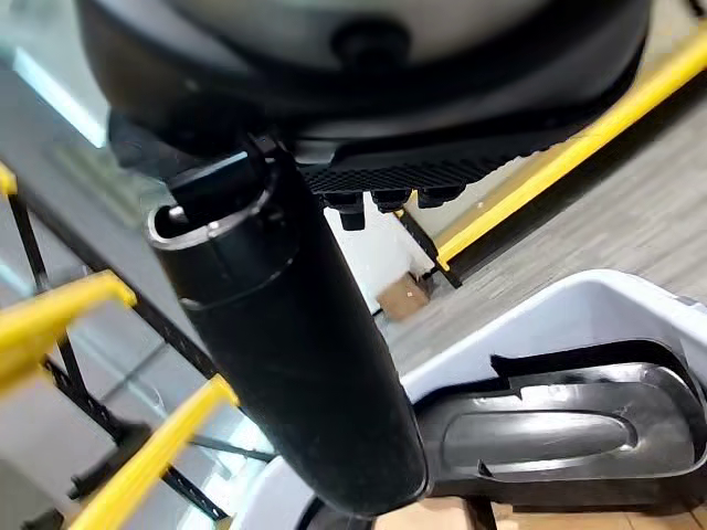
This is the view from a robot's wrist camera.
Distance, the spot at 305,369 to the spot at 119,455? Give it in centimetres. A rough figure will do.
91 cm.
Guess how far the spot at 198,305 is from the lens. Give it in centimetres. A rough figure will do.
6 cm.
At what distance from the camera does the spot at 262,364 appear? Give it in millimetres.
66 mm.
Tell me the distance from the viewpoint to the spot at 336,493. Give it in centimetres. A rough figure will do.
8 cm.
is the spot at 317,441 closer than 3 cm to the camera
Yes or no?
No.
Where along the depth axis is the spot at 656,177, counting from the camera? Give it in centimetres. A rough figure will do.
121 cm.
